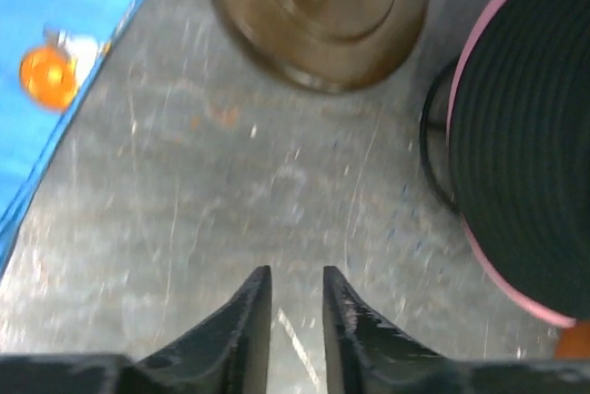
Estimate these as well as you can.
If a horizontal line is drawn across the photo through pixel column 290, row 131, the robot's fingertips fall below it.
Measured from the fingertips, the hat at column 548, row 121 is 6.3 in away.
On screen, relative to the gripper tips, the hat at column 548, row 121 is higher.
